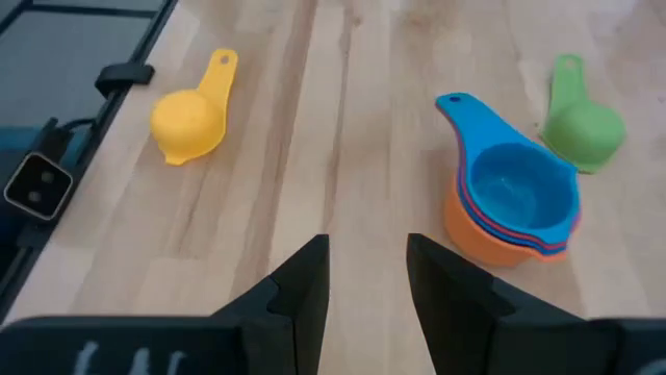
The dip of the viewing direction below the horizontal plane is 60 degrees.
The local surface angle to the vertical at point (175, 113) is 82 degrees.
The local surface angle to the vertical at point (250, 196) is 90 degrees.
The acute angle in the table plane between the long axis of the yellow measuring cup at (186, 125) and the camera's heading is 19 degrees.
